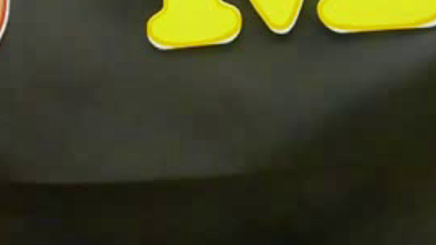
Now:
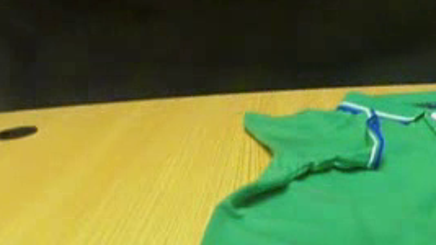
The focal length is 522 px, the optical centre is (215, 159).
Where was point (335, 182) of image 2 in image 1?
out of view
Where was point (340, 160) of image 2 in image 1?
out of view
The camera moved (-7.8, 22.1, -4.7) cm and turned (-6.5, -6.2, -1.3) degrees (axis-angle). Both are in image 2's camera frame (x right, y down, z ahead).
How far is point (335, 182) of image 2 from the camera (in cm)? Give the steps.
Same point in image 1: out of view, so can't triangulate
Estimated depth ~ 34.5 cm
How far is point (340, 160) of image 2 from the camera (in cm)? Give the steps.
Same point in image 1: out of view, so can't triangulate
Estimated depth ~ 36.8 cm
